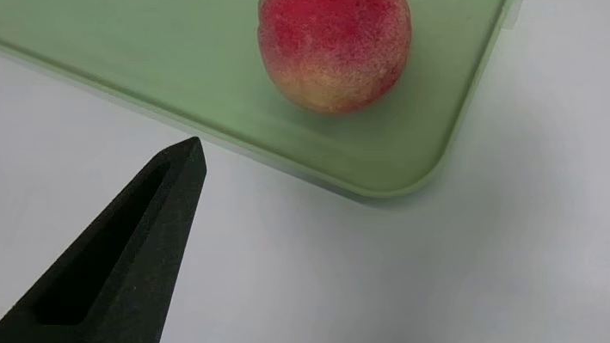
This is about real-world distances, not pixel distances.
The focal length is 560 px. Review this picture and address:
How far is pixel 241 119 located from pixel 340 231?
0.08 metres

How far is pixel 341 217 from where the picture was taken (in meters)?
0.28

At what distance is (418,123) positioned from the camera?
28.2cm

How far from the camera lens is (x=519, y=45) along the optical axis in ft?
0.91

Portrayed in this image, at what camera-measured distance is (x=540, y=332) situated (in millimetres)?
245

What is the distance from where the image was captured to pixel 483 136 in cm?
27.2

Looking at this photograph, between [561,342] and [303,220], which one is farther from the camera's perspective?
[303,220]

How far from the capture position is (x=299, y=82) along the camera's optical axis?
0.820 ft

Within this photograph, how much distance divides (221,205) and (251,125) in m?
0.05

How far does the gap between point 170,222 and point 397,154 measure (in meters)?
0.19

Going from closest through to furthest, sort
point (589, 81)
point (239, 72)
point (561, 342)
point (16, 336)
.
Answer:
1. point (16, 336)
2. point (561, 342)
3. point (589, 81)
4. point (239, 72)

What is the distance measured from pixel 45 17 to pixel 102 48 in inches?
1.95

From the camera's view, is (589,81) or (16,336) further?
(589,81)

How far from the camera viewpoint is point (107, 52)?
0.35 metres

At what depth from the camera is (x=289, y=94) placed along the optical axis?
0.26 meters

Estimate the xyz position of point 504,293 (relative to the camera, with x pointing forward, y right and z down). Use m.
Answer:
(0.253, 0.094, 0.058)

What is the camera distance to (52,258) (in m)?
0.33

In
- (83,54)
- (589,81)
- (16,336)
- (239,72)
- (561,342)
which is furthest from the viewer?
(83,54)

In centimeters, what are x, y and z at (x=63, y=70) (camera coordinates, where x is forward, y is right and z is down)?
(35.3, -14.4, -6.1)

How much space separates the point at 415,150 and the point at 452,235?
0.05 meters

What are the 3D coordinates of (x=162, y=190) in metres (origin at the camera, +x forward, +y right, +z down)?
(0.103, -0.025, 0.003)

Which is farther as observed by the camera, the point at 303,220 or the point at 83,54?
the point at 83,54

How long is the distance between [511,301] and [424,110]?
0.10m
